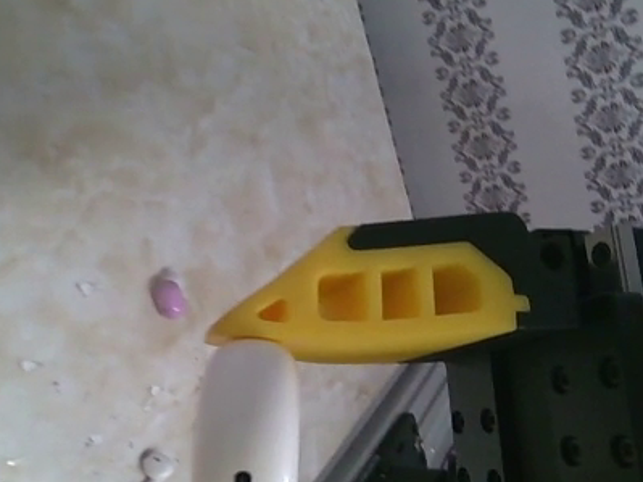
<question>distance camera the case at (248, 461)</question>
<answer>Roughly 0.108 meters.</answer>
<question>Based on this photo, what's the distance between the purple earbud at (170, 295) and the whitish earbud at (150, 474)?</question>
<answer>My estimate is 0.101 meters.</answer>
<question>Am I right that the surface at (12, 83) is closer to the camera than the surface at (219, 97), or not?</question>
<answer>yes</answer>
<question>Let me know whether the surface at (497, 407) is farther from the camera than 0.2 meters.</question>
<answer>no</answer>
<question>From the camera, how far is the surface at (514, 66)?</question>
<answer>That's 0.690 meters.</answer>
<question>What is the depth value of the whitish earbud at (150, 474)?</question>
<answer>Roughly 0.340 meters from the viewpoint.</answer>
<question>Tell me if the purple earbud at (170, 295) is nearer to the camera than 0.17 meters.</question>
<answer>no</answer>
